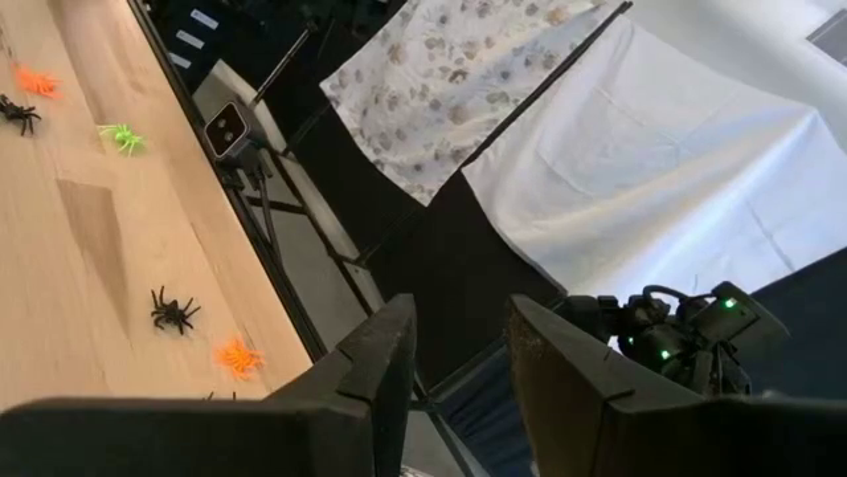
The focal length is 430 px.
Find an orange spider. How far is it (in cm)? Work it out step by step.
Pixel: (240, 358)
Edge pixels: (228, 346), (253, 369)
Span in pixels = √((253 − 228)² + (369 − 346)²) = 34 px
Physical span ≈ 2.3 cm
Distance = focal length × physical span / span in pixels = 430 × 2.3 / 34 = 29.1 cm
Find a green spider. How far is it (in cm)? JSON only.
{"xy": [127, 139], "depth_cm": 33.7}
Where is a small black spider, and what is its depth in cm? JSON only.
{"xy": [168, 313], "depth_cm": 26.3}
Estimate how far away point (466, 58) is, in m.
2.272
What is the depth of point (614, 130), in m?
1.711
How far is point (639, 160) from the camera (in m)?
1.650
